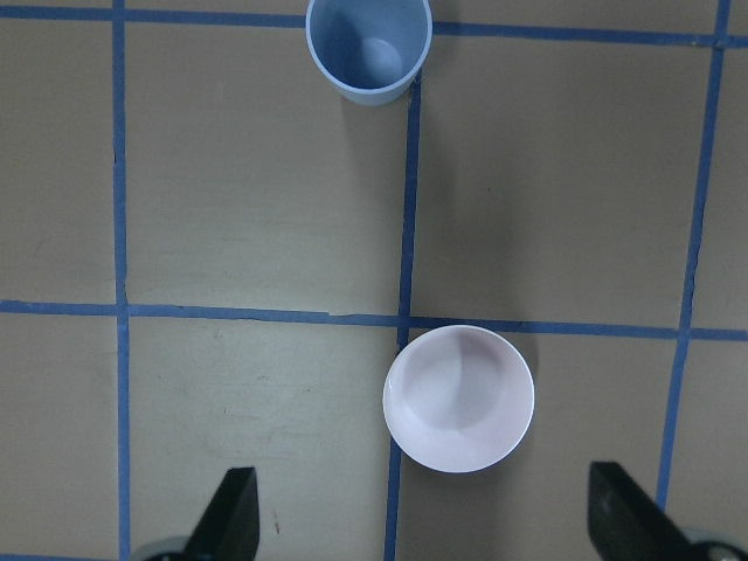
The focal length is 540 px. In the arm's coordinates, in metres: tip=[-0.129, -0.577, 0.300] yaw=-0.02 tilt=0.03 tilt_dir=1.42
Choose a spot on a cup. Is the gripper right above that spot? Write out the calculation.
Cup: at (369, 46)
Where the gripper would land: (393, 320)
Gap right in the image ~ -0.015 m
Gap up in the image ~ 0.225 m
Image right, in the arm's axes = (cos(yaw), sin(yaw)) = (cos(-0.02), sin(-0.02)) = (1.000, -0.020)
Image up, in the arm's axes = (-sin(yaw), cos(yaw)) = (0.020, 1.000)
Move = gap right * image right + gap up * image up = -0.015 * (1.000, -0.020) + 0.225 * (0.020, 1.000) = (-0.010, 0.225) m
Goal = tip + move = (-0.129, -0.577) + (-0.010, 0.225) = (-0.139, -0.352) m
Length of the move = sqrt((-0.010)**2 + 0.225**2) = 0.225 m
Lined up (within 0.02 m)? 0.225 >= 0.02, so no
